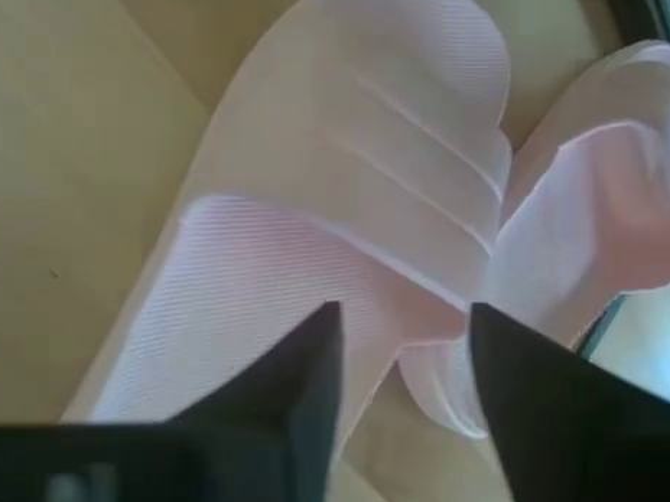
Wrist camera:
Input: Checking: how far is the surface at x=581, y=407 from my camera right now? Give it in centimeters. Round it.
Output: 6 cm
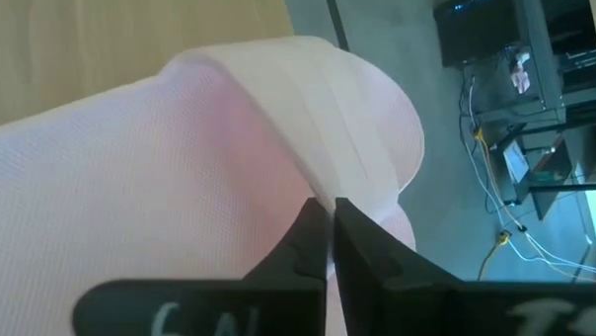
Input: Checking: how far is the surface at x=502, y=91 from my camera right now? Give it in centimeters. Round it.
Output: 248 cm
